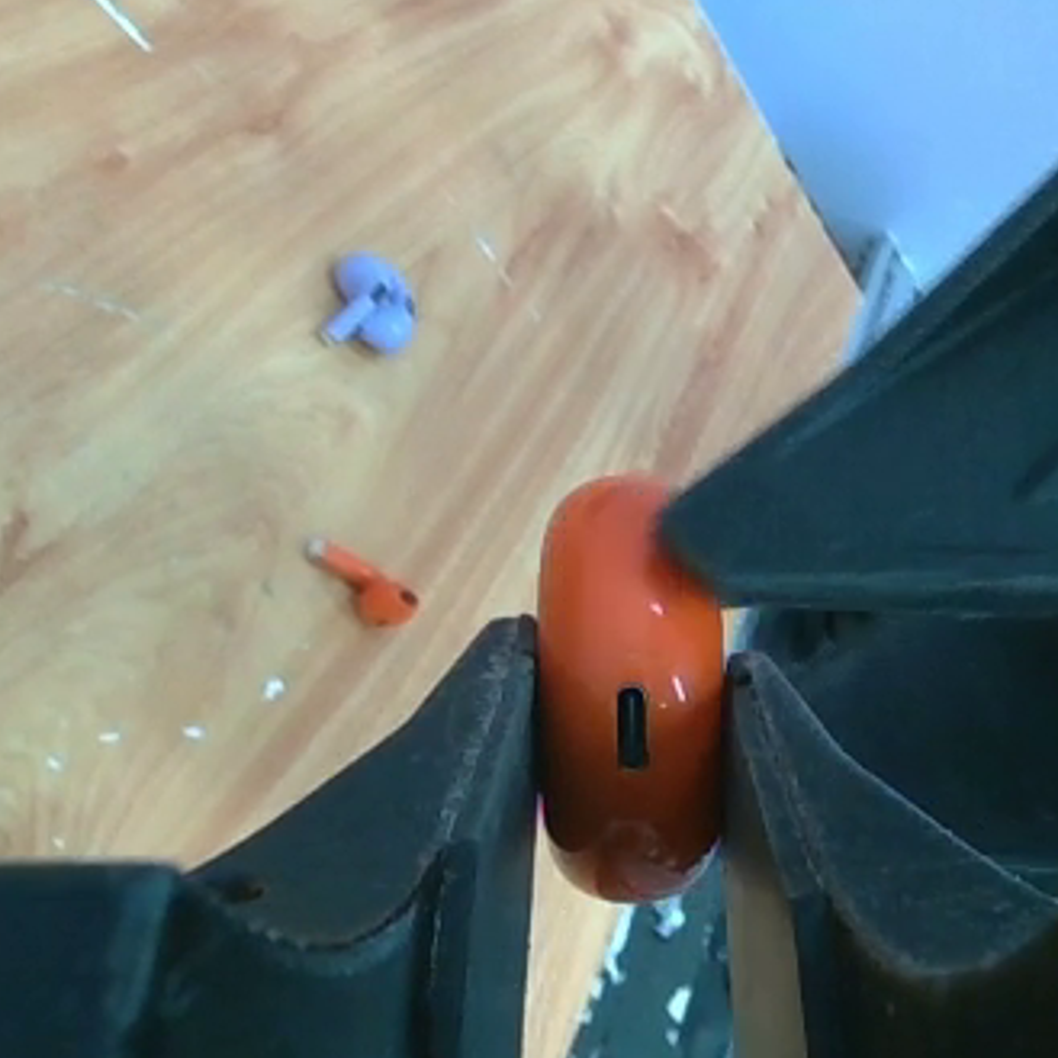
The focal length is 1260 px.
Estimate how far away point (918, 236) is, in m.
0.80
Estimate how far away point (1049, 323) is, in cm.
13.5
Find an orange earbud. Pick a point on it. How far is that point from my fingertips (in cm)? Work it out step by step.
Where the fingertips would meet: pixel (631, 663), depth ≈ 14.9 cm
Orange earbud: pixel (628, 625), depth ≈ 12.6 cm
Ahead = object depth - fingertip depth = 12.6 - 14.9 = -2.3 cm
Right of the fingertips ≈ 0.0 cm
Down from the fingertips ≈ -0.7 cm
Distance = sqrt(ahead^2 + right^2 + down^2) = sqrt((-2.3)^2 + 0.0^2 + (-0.7)^2) = 2.4 cm
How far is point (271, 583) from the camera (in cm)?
32.1
